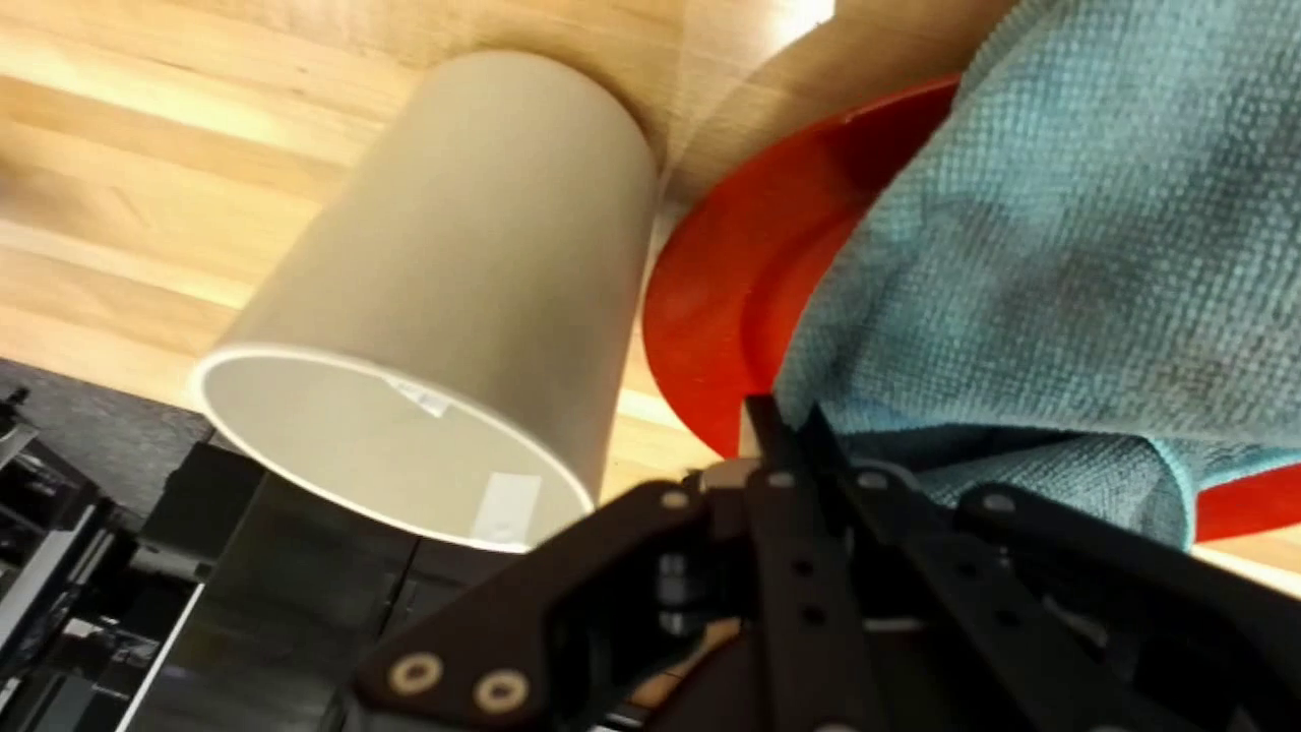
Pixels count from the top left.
The vertical direction in the picture that takes the tall white cup located at (409,372) to the red plate located at (752,247) is up.
The side of the image the teal towel located at (1054,311) must move toward to reach the tall white cup located at (409,372) is the left.
To get to the spot where the red plate located at (752,247) is, the teal towel located at (1054,311) should go, by the camera's axes, 5 cm left, 3 cm up and 8 cm forward.
depth from camera, the red plate located at (752,247) vs the tall white cup located at (409,372): farther
